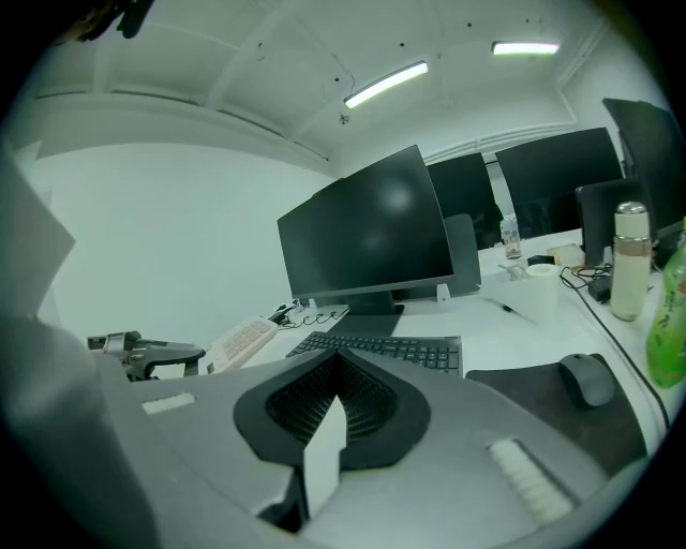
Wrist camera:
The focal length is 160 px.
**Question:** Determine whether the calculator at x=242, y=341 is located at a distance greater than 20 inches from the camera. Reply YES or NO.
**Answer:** NO

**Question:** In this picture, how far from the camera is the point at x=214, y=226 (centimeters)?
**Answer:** 116.8 centimeters

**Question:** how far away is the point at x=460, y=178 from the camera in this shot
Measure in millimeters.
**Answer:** 450 millimeters

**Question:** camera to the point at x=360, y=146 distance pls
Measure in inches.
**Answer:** 100.2 inches

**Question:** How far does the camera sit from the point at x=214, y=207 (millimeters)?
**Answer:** 1181 millimeters

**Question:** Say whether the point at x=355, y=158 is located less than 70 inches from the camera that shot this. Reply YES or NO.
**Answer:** NO

